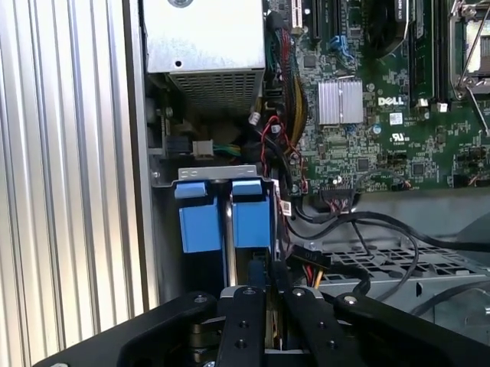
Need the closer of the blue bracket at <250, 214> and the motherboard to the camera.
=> blue bracket
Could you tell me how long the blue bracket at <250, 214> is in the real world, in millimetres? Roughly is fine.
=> 39
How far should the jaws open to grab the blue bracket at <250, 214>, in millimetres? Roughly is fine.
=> 21
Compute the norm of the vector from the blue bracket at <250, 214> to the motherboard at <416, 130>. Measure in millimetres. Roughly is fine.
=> 233
